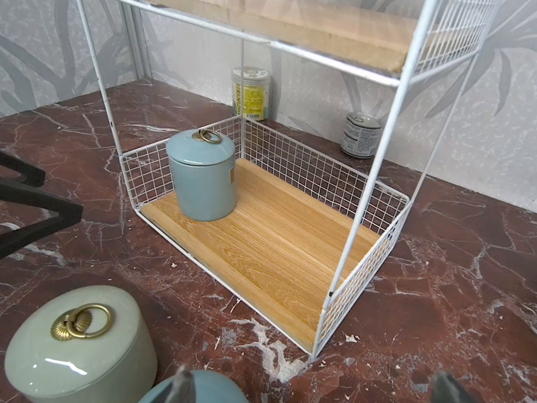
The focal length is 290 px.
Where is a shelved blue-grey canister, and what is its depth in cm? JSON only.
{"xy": [198, 149], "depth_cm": 34.1}
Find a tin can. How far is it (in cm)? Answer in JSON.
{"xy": [362, 129], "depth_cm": 56.2}
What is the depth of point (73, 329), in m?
0.187
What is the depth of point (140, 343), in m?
0.217
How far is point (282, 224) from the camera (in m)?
0.406
